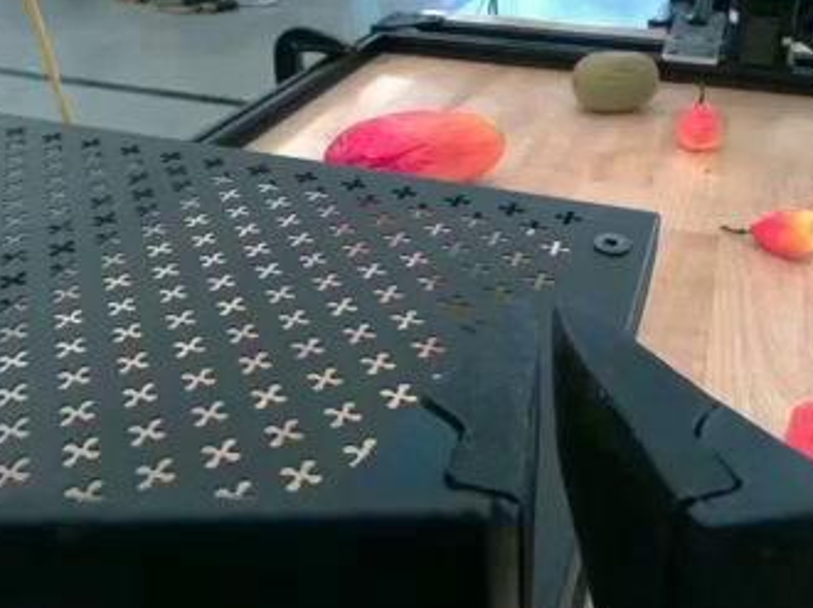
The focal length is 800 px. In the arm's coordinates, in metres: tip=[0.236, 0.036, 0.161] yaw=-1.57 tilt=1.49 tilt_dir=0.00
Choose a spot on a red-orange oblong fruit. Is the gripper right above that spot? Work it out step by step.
Red-orange oblong fruit: at (424, 144)
Where the gripper would land: (523, 542)
Error right in the picture ≈ -0.035 m
Error up in the picture ≈ 0.377 m
Picture right, in the arm's axes = (cos(yaw), sin(yaw)) = (cos(-1.57), sin(-1.57)) = (0.001, -1.000)
Picture up, in the arm's axes = (-sin(yaw), cos(yaw)) = (1.000, 0.001)
Move = error right × picture right + error up × picture up = -0.035 × (0.001, -1.000) + 0.377 × (1.000, 0.001) = (0.377, 0.035) m
Target = tip + move = (0.236, 0.036) + (0.377, 0.035) = (0.613, 0.071) m
Distance to move = √(0.377² + 0.035²) = 0.379 m
Lined up (within 0.02 m)? 0.379 ≥ 0.02, so no
